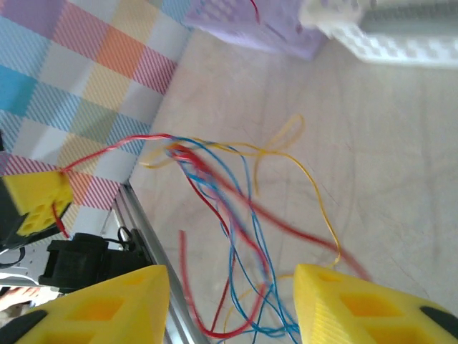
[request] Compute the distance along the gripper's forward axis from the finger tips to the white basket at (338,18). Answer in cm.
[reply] 15.0 cm
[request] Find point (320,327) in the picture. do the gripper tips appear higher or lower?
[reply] higher
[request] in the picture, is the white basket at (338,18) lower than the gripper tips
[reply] no
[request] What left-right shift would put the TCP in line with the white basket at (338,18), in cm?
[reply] right by 7.5 cm
